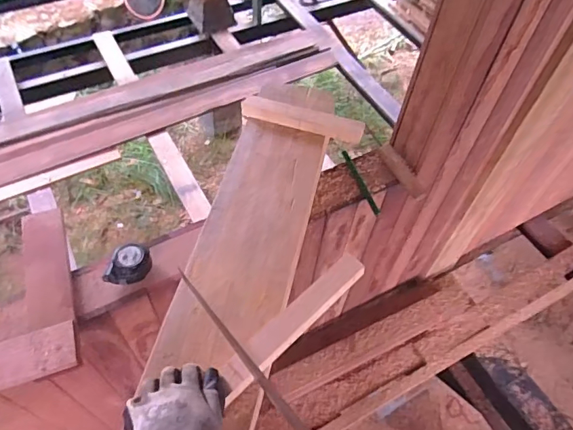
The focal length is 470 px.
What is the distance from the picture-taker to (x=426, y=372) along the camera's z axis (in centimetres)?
127.5

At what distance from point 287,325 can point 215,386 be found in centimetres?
11.8

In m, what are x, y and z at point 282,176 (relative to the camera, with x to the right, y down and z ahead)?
(-0.007, -0.064, 0.772)

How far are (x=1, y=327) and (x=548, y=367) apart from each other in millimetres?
2136

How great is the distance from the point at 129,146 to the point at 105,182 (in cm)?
26.6

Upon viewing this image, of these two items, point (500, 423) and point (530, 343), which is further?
point (530, 343)

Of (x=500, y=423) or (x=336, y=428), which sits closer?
(x=336, y=428)

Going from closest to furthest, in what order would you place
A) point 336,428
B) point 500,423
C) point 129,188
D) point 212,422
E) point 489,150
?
point 212,422 → point 489,150 → point 336,428 → point 500,423 → point 129,188

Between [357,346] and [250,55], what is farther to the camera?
[250,55]

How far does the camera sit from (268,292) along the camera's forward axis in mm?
650

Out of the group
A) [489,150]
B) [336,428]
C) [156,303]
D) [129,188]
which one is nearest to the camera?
[156,303]

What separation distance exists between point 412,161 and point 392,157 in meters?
0.039

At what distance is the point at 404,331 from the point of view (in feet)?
4.213

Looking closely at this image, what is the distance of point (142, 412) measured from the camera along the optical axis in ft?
1.641

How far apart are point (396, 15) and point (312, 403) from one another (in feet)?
6.930

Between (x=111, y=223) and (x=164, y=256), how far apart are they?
1.812 m

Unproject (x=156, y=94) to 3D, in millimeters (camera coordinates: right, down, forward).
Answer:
(-554, -512, 1998)

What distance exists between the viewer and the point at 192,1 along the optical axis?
2.279 m

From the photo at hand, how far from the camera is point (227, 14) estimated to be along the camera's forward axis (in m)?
2.400

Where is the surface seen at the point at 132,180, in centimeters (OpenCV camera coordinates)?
(-85.0, -19.3, 259.3)

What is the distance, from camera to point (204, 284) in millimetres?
655

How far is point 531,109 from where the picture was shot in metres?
0.889

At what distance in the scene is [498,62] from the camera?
2.402 feet
